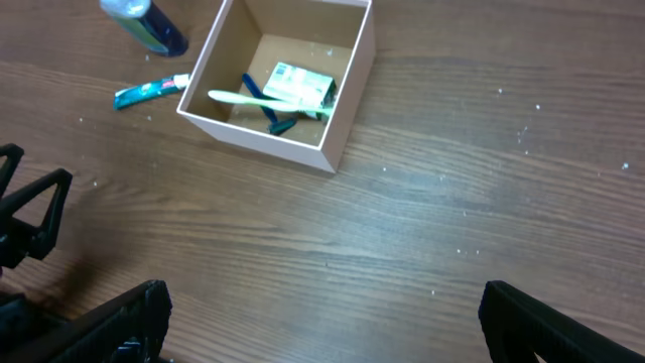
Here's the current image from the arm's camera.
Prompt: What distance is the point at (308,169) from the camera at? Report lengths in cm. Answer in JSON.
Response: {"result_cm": 44.5}

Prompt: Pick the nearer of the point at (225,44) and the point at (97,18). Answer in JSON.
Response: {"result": "point at (225,44)"}

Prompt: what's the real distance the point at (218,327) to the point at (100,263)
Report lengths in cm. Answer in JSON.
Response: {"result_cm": 21.1}

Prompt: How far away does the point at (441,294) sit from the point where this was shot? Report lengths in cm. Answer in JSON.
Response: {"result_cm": 37.7}

